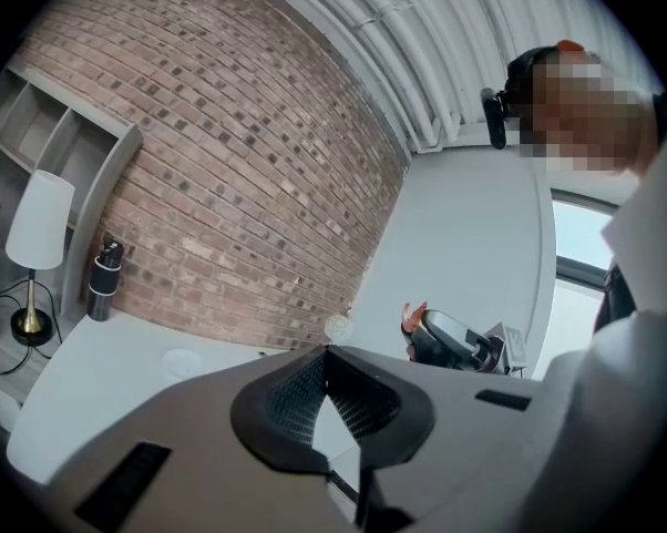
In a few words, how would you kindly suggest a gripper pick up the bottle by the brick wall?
Grip its sides gently, keeping it upright.
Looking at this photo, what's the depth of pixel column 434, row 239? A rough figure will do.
108 cm
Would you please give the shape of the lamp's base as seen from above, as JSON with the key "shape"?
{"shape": "round"}
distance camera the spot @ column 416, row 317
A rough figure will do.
21 cm
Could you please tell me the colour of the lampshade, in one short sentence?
The lampshade is white.
